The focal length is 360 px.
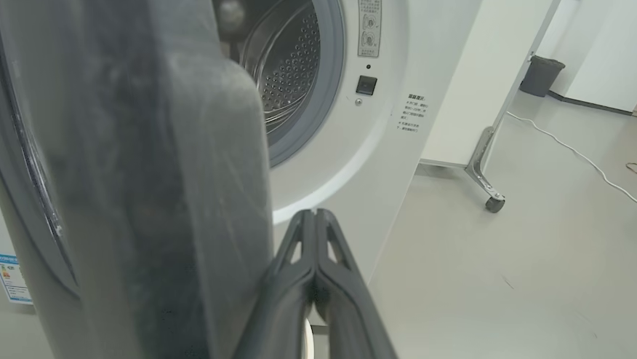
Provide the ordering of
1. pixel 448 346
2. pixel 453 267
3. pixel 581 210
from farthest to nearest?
1. pixel 581 210
2. pixel 453 267
3. pixel 448 346

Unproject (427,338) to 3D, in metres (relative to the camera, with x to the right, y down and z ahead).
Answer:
(0.214, 0.312, 0.716)

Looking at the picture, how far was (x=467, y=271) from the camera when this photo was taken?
36.20 inches

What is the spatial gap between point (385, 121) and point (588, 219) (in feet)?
4.081

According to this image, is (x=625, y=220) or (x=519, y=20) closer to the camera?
(x=519, y=20)

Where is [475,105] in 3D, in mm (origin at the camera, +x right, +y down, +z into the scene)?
(519, -245, 1179)

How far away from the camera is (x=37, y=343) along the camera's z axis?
0.541 metres

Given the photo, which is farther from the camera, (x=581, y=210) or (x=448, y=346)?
(x=581, y=210)

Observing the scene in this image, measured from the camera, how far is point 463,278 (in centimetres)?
89.1

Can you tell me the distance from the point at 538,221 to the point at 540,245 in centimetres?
14.3

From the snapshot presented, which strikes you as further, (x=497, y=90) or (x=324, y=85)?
(x=497, y=90)

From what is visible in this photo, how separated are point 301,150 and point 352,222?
13.2 centimetres

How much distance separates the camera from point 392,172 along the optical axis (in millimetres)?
478

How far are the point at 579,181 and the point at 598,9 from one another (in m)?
2.211

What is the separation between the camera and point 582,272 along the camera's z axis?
101.1cm

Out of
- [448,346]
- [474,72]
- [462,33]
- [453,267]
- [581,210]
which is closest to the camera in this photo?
[462,33]

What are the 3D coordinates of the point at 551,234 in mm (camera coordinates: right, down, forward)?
(747, 175, 1155)

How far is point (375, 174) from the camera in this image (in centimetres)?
47.7

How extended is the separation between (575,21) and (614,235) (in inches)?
106.78

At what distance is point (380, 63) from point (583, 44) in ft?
11.490

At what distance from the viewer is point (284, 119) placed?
46.4cm

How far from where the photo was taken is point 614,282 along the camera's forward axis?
99.4cm

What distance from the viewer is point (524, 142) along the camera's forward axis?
1.900 meters
